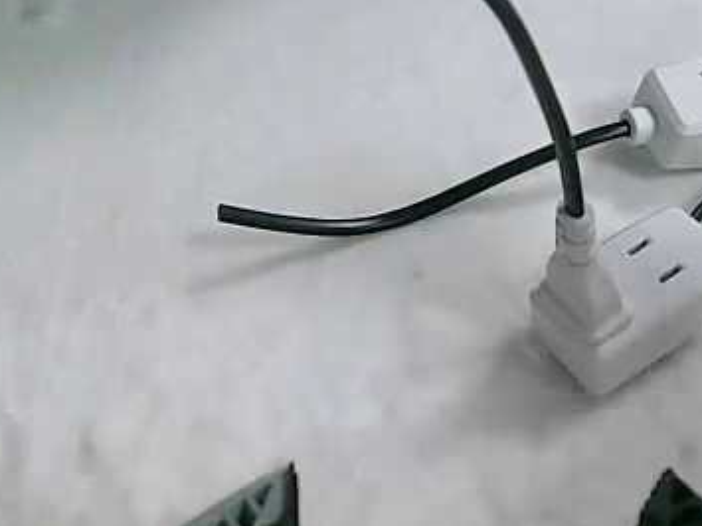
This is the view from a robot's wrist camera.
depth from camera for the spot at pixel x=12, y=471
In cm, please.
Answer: 23.4 cm
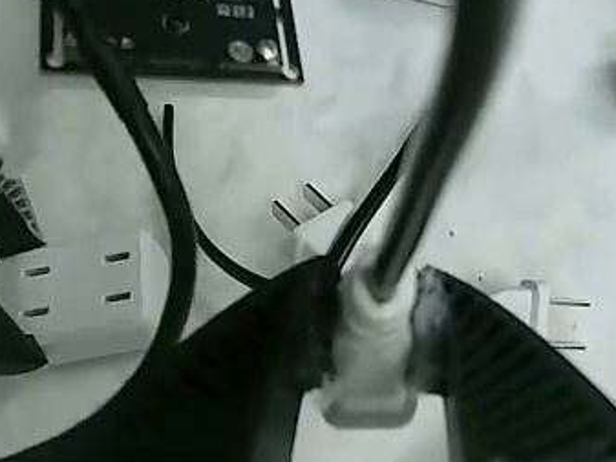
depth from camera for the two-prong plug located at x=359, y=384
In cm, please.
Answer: 12.8 cm
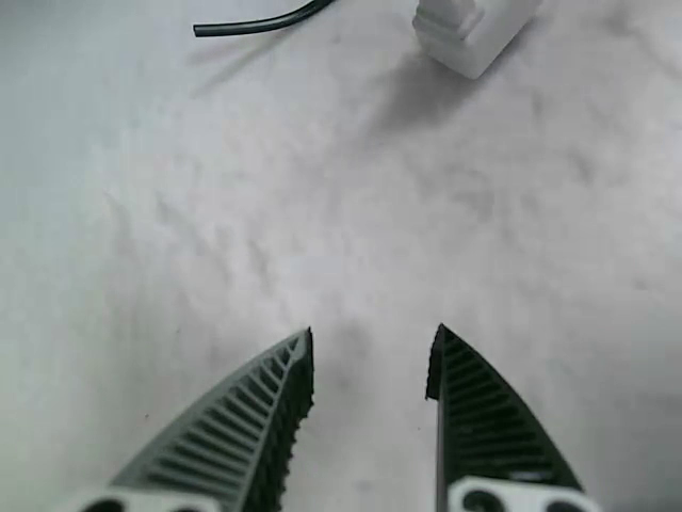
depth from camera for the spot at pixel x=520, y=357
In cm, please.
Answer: 15.3 cm
